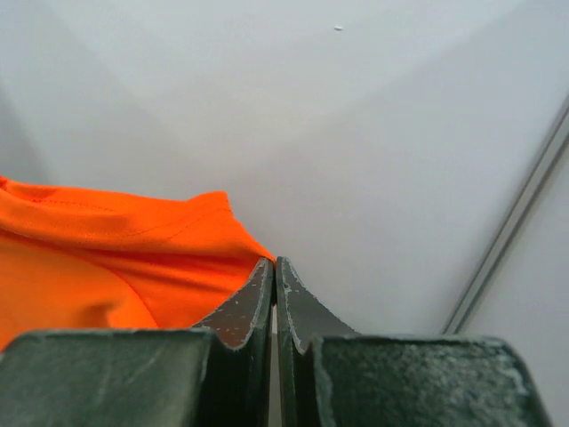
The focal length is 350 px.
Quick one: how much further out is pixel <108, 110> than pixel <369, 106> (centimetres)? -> 9.8 cm
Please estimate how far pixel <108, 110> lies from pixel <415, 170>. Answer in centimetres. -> 61.0 cm
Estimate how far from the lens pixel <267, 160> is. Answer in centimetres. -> 68.0 cm
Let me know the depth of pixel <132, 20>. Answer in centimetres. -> 60.3 cm
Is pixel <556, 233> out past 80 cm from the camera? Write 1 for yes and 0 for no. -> 0
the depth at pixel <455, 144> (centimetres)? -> 59.7 cm
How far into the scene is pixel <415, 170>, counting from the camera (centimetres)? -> 63.2 cm
